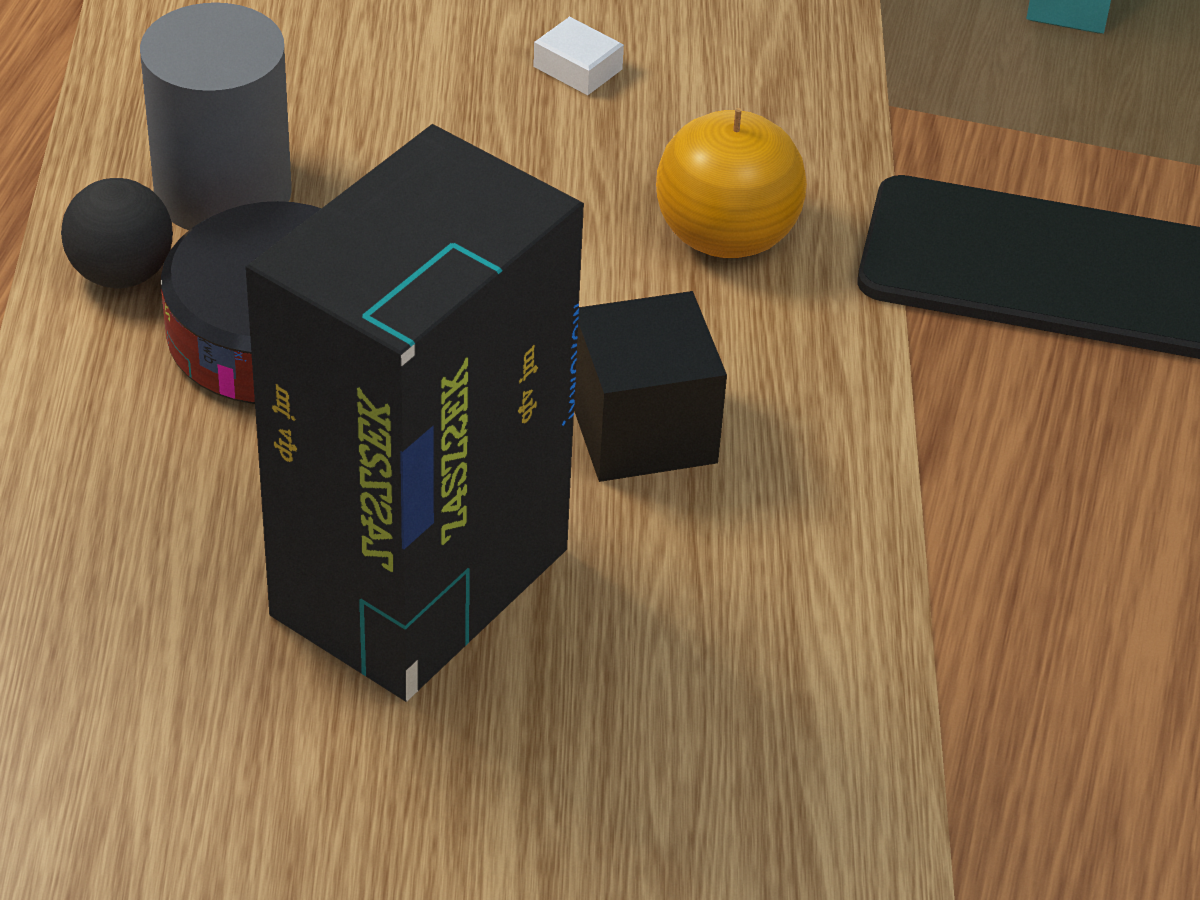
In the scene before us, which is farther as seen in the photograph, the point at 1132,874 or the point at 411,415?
the point at 1132,874

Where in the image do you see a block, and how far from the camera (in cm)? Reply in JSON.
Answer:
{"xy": [648, 386], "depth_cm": 99.2}

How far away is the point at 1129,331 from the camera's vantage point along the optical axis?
1.079 meters

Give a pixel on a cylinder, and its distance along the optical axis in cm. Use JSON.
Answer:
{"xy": [216, 110], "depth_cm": 106.4}

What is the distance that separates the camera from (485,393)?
34.83 inches

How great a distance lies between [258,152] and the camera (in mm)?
1087

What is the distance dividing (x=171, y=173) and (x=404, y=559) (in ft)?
0.884

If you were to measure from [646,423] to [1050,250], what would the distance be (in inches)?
8.16

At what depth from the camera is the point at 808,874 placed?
0.902 m

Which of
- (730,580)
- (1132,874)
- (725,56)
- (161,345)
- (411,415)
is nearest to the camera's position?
(411,415)

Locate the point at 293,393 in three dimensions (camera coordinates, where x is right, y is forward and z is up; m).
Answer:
(-0.097, 0.876, 0.018)

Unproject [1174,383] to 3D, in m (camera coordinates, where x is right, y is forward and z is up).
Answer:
(0.223, 1.072, 0.026)

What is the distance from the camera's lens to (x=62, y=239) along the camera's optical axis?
3.502ft

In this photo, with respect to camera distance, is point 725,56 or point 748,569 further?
point 725,56

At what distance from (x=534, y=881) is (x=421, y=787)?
2.09 inches

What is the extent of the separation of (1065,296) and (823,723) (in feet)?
0.780

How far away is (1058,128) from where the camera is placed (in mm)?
2358

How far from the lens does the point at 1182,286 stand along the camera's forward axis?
3.604 feet

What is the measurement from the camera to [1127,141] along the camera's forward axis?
2350mm
